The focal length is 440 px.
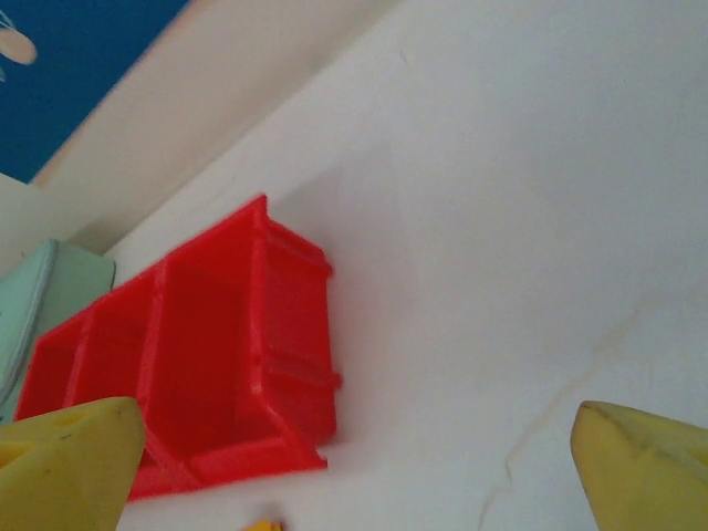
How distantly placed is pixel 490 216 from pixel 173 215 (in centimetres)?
43.2

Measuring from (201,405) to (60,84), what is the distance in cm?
39.4

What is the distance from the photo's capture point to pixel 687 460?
0.067 m

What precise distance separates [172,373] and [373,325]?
0.502 feet

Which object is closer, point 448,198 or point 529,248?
point 529,248

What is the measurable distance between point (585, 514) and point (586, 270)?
0.383 ft

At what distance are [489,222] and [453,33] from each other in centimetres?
18.9

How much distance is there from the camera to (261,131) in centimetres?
50.1

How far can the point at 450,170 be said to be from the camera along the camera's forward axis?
1.017 ft

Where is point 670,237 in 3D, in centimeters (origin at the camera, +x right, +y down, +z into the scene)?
(15.7, -1.4, 21.1)

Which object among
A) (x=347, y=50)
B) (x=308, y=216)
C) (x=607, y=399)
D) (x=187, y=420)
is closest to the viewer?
(x=607, y=399)

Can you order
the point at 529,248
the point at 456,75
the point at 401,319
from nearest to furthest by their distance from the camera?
the point at 529,248 → the point at 401,319 → the point at 456,75

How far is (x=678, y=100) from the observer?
0.233 m

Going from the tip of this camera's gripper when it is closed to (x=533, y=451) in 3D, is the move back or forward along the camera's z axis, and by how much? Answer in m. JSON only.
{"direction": "forward", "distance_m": 0.120}

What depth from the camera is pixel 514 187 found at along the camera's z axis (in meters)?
0.274

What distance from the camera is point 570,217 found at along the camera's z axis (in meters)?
0.245

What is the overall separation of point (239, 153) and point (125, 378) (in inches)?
10.82

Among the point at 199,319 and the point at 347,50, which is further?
the point at 347,50

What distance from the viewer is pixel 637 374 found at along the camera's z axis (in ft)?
0.653

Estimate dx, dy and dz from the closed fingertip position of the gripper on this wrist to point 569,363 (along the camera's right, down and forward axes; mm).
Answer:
(108, 16, 124)

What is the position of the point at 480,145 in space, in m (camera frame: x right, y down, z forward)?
(0.090, -0.084, 0.302)

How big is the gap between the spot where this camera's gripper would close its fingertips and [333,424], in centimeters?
20.6

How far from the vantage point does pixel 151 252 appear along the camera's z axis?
1.852ft

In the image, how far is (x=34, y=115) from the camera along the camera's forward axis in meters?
0.497

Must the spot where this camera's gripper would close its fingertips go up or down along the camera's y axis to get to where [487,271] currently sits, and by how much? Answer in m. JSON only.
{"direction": "up", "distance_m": 0.030}

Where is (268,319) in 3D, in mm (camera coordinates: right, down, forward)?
(-51, 33, 265)

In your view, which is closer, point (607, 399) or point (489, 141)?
point (607, 399)
